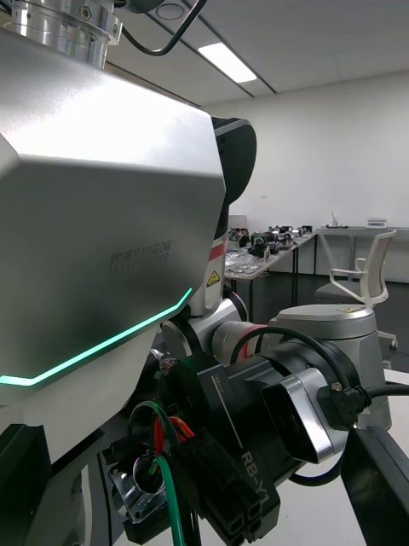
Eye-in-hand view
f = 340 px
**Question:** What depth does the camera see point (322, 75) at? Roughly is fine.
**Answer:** 4.3 m.

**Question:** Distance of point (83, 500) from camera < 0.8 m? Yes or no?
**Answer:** Yes.

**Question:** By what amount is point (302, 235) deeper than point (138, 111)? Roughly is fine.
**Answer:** 4.2 m.

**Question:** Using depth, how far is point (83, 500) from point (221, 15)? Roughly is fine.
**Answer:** 3.8 m.

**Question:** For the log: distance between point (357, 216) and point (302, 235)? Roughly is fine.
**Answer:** 0.9 m.

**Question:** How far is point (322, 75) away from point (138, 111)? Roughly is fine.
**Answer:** 5.0 m.

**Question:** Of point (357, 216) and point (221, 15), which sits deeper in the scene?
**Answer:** Point (357, 216).

